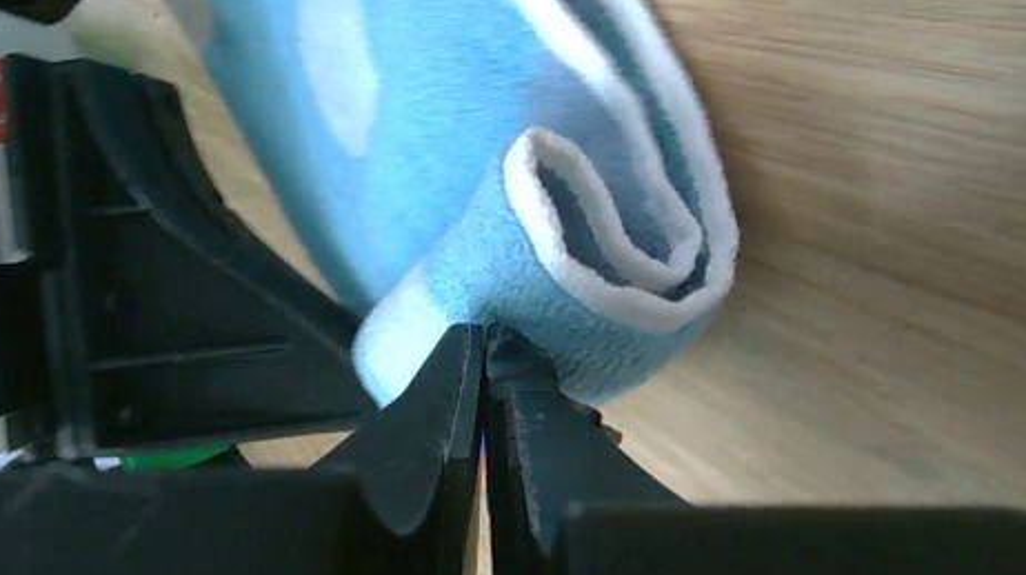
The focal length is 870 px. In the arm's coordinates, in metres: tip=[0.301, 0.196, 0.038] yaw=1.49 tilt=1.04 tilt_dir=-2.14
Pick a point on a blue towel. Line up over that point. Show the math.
Blue towel: at (456, 87)
Going straight down, the gripper lands at: (614, 301)
Offset right in the picture ≈ -0.028 m
Offset up in the picture ≈ 0.037 m
Picture right, in the arm's axes = (cos(yaw), sin(yaw)) = (cos(1.49), sin(1.49)) = (0.081, 0.997)
Picture up, in the arm's axes = (-sin(yaw), cos(yaw)) = (-0.997, 0.081)
Move = offset right × picture right + offset up × picture up = -0.028 × (0.081, 0.997) + 0.037 × (-0.997, 0.081) = (-0.039, -0.025) m
Goal = tip + move = (0.301, 0.196) + (-0.039, -0.025) = (0.262, 0.171) m
Distance to move = √((-0.039)² + (-0.025)²) = 0.046 m
Lined up before the move (within 0.02 m)? 0.046 ≥ 0.02, so no
